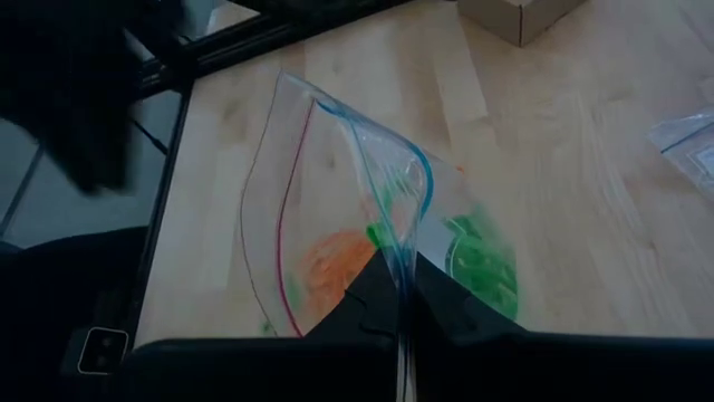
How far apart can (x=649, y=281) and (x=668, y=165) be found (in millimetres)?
102

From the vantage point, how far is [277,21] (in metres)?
0.553

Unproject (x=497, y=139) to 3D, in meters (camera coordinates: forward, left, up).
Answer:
(0.357, -0.137, 0.063)

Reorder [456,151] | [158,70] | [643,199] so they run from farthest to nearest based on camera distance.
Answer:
1. [158,70]
2. [456,151]
3. [643,199]

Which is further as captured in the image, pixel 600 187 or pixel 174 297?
pixel 174 297

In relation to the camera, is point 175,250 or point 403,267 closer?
point 403,267

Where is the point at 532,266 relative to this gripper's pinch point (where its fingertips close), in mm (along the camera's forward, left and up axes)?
(185, -131, -33)

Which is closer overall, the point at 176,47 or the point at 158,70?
the point at 176,47

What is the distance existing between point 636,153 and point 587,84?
0.088m

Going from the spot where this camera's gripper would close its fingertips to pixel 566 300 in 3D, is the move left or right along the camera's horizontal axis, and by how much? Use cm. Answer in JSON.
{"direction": "right", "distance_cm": 14.8}

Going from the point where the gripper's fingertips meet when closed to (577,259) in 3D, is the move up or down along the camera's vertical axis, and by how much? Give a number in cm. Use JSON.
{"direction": "down", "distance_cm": 2.7}

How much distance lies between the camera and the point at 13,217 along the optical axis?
6.299 feet

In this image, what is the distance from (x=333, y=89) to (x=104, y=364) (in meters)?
0.399

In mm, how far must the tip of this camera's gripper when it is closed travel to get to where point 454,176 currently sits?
263

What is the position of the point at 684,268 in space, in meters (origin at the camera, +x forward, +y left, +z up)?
(0.259, -0.236, -0.048)

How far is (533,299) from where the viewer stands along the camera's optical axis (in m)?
0.283

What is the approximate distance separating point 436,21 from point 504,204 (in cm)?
27.3

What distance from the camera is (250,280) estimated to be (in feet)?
1.252

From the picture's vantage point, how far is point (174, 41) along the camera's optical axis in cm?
55.1

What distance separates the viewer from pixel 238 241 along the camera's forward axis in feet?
1.349

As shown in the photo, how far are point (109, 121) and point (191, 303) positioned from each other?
0.245m

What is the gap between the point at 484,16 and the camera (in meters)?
0.409

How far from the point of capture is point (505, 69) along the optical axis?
1.284 ft

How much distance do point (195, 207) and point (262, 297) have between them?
6.71 inches

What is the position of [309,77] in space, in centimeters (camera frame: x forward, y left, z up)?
(49.8, 6.9, 17.3)

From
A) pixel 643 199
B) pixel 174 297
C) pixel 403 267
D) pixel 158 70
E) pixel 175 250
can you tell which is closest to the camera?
pixel 403 267

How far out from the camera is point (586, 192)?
1.002 ft
